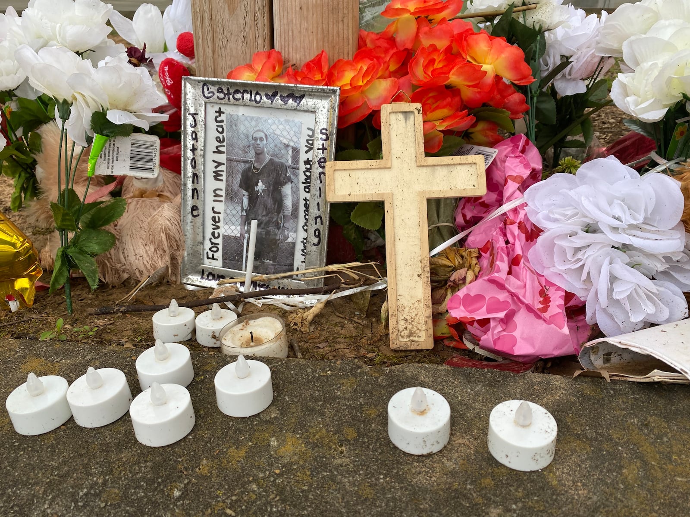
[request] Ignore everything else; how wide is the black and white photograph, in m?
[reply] 0.125
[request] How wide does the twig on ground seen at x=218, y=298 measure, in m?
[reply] 0.005
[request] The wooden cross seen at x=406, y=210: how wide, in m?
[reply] 0.122
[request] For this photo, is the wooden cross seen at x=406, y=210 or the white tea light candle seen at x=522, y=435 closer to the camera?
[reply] white tea light candle
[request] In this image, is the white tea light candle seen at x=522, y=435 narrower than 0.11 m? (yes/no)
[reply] yes
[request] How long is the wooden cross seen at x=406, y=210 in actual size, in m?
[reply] 0.191
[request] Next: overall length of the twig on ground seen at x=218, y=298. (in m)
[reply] 0.225
